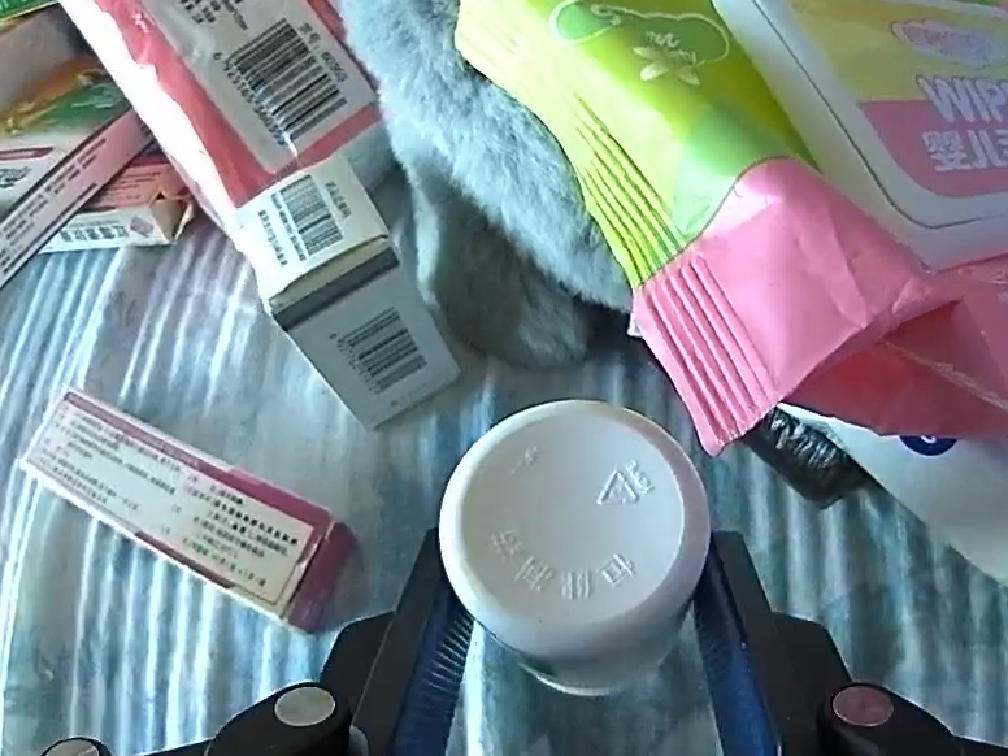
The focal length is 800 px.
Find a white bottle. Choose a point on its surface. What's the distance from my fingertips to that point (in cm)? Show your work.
Where the fingertips would meet: at (590, 565), depth ≈ 12.9 cm
White bottle: at (576, 550), depth ≈ 9.5 cm
Forward = object depth − fingertip depth = 9.5 − 12.9 = -3.4 cm
Right of the fingertips ≈ -0.2 cm
Down from the fingertips ≈ -1.2 cm
Straight-line distance = √(forward² + right² + down²) = √((-3.4)² + (-0.2)² + (-1.2)²) = 3.6 cm
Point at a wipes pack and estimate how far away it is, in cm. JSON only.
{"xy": [861, 160], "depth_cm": 10.9}
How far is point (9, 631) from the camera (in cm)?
17.5
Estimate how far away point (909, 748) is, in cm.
6.9
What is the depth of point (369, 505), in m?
0.191
